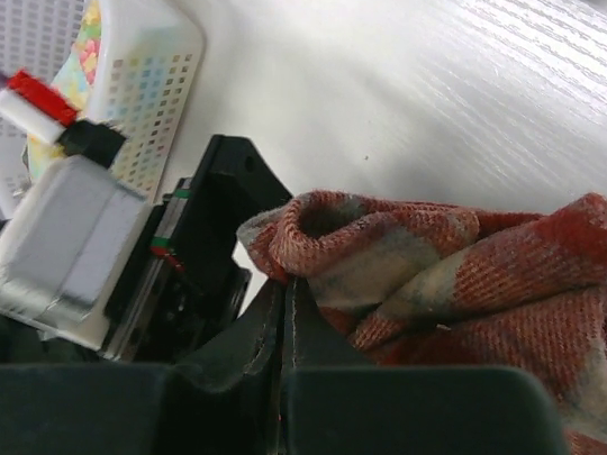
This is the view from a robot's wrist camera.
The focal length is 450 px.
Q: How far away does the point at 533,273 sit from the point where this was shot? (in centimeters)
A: 12.9 centimeters, roughly.
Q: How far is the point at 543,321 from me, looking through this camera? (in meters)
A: Roughly 0.126 meters.
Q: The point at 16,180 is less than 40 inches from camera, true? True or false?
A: true
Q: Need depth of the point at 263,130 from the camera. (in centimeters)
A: It's roughly 34.8 centimeters from the lens.
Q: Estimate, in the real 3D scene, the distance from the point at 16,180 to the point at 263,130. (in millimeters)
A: It comes to 392 millimeters.
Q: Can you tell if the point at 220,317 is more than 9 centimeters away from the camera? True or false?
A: true
